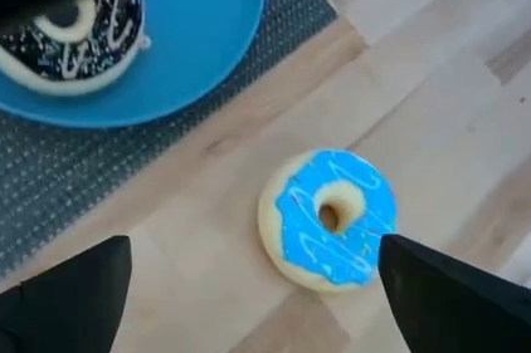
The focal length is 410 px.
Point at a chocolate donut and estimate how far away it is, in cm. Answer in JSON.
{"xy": [66, 54], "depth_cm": 19.3}
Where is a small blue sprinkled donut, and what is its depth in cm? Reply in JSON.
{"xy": [324, 251], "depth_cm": 21.8}
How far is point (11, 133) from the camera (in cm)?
21.9
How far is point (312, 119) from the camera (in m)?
0.265
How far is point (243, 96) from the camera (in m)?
0.257
